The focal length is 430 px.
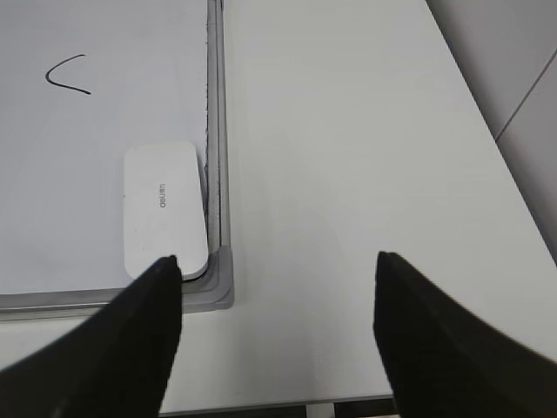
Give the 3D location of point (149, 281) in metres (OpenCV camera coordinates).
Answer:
(-0.030, 0.020, 0.099)

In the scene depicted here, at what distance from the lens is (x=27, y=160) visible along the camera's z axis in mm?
389

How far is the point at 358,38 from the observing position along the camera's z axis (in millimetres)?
533

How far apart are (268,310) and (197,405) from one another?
0.080 m

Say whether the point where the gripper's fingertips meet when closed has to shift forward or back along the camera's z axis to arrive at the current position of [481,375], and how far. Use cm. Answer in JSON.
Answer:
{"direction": "back", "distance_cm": 5.4}

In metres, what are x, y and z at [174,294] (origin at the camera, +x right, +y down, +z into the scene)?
(-0.027, 0.026, 0.109)

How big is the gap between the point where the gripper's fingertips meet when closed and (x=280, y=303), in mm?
219

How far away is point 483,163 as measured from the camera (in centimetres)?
42.7

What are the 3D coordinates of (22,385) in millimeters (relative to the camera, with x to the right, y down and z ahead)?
(-38, 28, 63)

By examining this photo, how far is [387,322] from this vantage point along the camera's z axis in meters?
0.110

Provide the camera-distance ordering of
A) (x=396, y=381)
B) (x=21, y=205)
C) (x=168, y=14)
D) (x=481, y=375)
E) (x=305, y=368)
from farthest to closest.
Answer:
(x=168, y=14) > (x=21, y=205) > (x=305, y=368) > (x=396, y=381) > (x=481, y=375)

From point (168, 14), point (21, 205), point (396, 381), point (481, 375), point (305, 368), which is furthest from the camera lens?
point (168, 14)

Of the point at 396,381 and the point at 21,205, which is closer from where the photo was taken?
the point at 396,381

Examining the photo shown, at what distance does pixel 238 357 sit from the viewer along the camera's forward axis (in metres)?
0.308

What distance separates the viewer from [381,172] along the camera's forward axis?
412 millimetres

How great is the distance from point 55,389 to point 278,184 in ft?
1.110

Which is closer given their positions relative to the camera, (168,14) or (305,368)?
(305,368)

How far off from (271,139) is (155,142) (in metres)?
0.113

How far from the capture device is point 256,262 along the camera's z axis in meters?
0.349

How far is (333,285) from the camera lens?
0.343m

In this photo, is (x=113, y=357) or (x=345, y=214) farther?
(x=345, y=214)

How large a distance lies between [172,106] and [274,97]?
0.354ft

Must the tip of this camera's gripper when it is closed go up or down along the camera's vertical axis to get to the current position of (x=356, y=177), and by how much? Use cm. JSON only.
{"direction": "up", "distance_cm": 4.1}

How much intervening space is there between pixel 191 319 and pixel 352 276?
0.429ft

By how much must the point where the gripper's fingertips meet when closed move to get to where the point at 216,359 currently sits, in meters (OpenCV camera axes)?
(-0.045, 0.093, 0.185)

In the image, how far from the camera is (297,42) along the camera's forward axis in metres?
0.521

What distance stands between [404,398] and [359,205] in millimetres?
293
